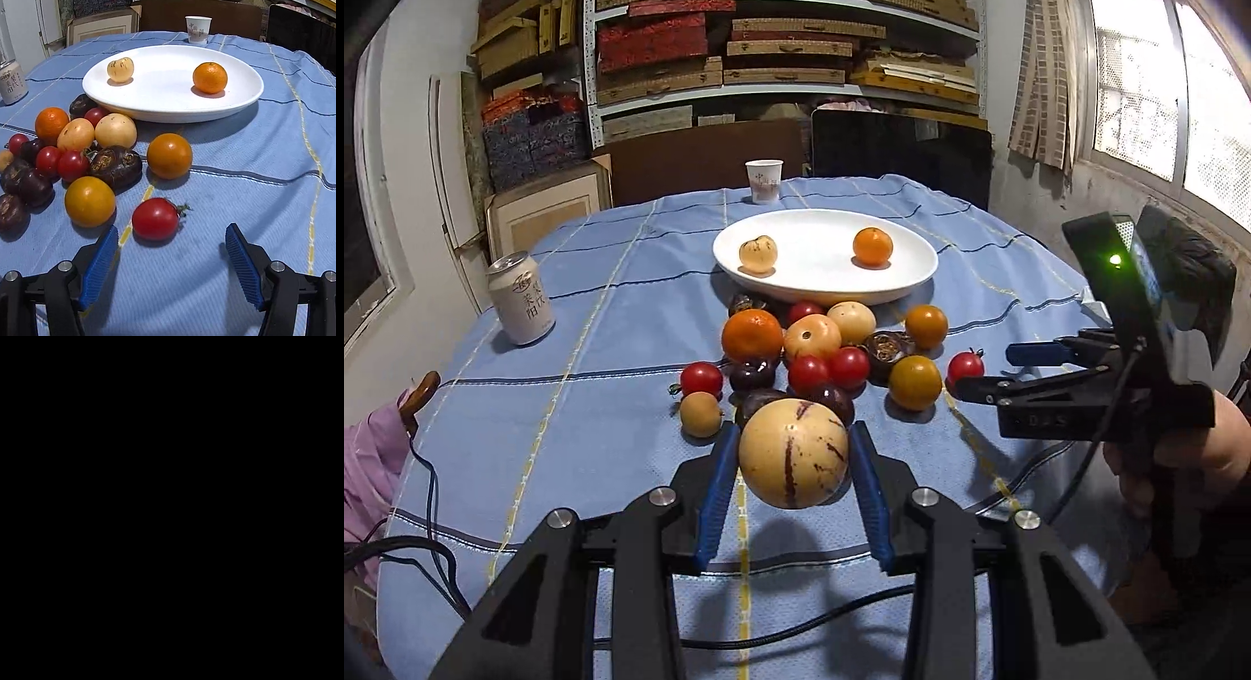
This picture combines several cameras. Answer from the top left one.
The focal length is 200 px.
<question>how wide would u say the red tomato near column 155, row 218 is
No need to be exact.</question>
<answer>About 3 cm, judging by the image.</answer>
